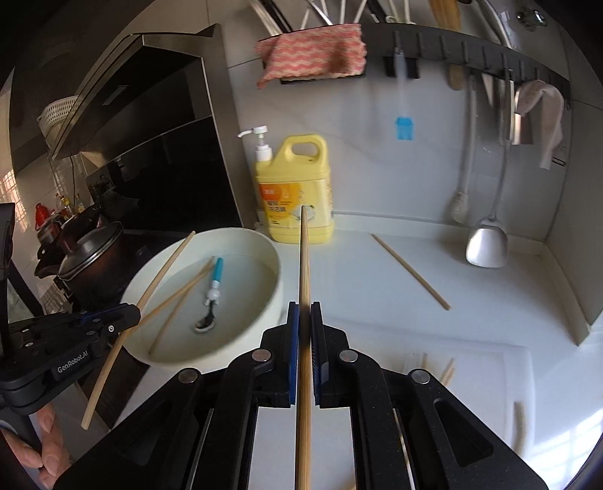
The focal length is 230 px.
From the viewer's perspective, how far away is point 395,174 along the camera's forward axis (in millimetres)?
409

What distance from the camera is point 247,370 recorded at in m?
0.066

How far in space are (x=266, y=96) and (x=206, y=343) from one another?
46.3 cm

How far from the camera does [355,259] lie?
430mm

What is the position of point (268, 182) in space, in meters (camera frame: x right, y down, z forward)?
(-0.062, -0.138, 0.410)

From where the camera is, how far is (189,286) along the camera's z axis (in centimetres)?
38.8

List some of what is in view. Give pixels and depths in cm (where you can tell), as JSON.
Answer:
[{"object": "spoon", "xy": [212, 290], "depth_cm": 35.2}, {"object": "spatula", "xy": [486, 249], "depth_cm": 33.3}, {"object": "loose chopstick", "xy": [411, 271], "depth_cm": 38.1}, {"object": "bowl", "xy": [271, 298]}, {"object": "jug", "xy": [293, 189], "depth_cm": 40.5}]

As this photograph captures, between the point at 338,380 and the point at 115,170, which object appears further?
the point at 115,170

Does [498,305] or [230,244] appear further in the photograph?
[230,244]

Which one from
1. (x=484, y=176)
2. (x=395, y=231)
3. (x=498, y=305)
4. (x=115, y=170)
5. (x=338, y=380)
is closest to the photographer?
(x=338, y=380)

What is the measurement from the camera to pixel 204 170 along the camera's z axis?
449 millimetres

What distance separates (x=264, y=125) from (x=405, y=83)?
0.296 meters

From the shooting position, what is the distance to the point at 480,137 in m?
0.288

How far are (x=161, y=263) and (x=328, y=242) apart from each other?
347mm

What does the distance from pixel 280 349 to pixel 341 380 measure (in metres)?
0.026

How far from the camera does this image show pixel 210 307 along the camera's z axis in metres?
0.340

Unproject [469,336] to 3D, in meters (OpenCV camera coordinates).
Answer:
(0.243, 0.114, 0.259)

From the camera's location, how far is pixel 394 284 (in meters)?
0.367
